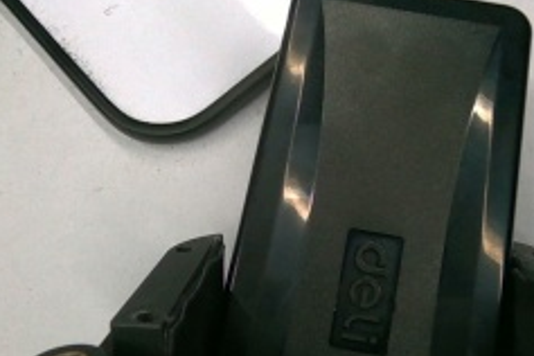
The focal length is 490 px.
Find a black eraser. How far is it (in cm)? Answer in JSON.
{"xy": [381, 224], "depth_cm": 7.7}
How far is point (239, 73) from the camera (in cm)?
12.1
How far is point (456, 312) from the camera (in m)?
0.075
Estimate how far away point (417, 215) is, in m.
0.077
